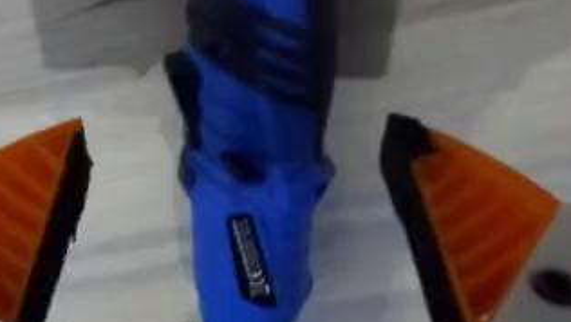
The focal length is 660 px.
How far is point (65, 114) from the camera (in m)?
0.254
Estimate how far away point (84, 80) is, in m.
0.245
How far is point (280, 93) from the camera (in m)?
0.205
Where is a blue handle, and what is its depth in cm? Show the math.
Pixel: (252, 69)
Endpoints: (183, 114), (326, 114)
Apparent size = 326 − 183 = 143 px
True size ≈ 4.7 cm
Distance from the camera = focal length × true size / apparent size = 660 × 4.7 / 143 = 21.7 cm
